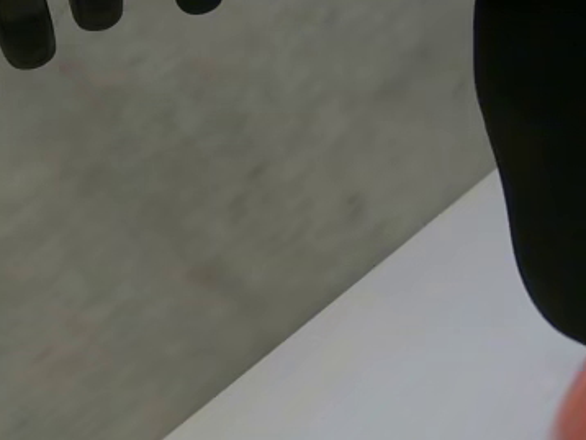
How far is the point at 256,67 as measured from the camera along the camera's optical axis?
2.314 feet

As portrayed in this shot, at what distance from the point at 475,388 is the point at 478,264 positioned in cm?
19.3

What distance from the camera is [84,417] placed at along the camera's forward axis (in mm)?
608

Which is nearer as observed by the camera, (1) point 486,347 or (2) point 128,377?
(1) point 486,347

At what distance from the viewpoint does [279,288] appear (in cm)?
70.2

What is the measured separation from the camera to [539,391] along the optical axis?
380 millimetres

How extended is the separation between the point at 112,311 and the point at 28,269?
92 mm

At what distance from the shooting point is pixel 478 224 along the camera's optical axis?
68.5 cm

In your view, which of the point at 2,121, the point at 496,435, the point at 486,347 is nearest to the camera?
the point at 496,435

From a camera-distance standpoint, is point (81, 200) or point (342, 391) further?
point (81, 200)

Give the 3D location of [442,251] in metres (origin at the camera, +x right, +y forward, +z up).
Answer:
(0.150, 0.674, -0.032)

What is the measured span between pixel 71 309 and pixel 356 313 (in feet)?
0.928

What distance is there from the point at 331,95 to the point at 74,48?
286mm

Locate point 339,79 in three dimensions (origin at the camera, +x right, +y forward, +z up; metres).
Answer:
(0.051, 0.747, 0.159)

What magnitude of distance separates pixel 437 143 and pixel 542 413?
480 mm

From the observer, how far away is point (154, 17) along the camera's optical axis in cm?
66.1

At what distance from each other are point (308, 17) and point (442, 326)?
1.285 ft

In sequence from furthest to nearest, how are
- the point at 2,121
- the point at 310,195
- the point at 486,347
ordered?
the point at 310,195, the point at 2,121, the point at 486,347

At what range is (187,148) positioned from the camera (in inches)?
26.31

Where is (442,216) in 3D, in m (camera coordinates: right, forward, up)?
(0.172, 0.776, 0.003)

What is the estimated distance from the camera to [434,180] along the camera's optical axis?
2.601 ft

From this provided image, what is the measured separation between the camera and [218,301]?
26.48 inches

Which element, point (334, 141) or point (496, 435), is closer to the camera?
point (496, 435)
